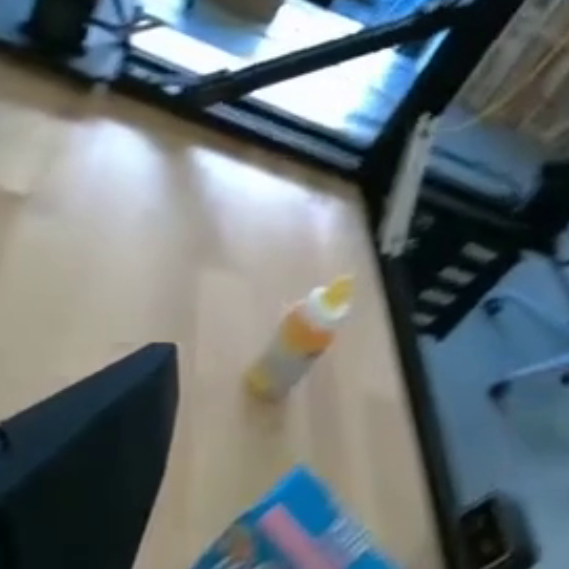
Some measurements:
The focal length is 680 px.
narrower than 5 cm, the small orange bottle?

yes

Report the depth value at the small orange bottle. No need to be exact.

44 cm

